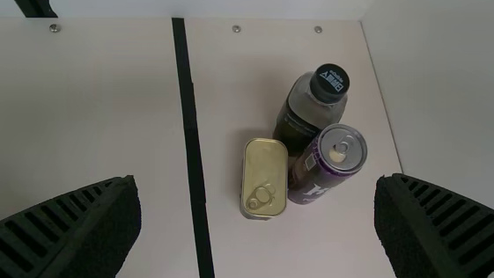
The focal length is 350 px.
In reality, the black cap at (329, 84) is 1.5 in wide.
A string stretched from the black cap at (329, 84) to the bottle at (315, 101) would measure 1.0 in.
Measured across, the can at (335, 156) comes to 2.0 in.
